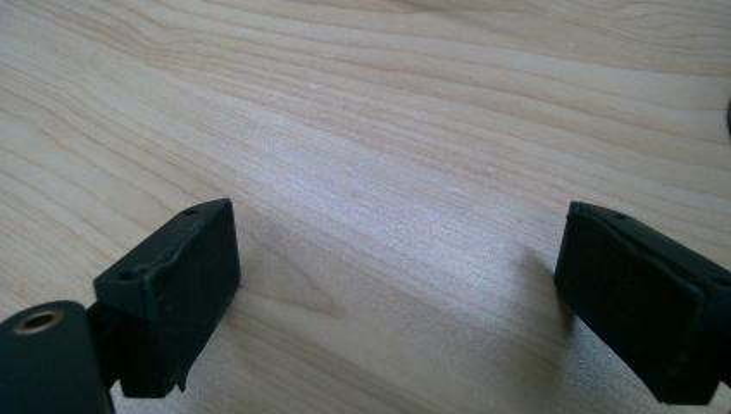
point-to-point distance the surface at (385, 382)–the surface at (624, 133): 4 inches
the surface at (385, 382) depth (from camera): 3 inches
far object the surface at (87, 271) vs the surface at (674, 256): the surface at (87, 271)
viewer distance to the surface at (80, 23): 6 inches
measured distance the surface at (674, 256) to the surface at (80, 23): 8 inches
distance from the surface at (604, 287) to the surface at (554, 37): 4 inches
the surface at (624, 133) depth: 5 inches
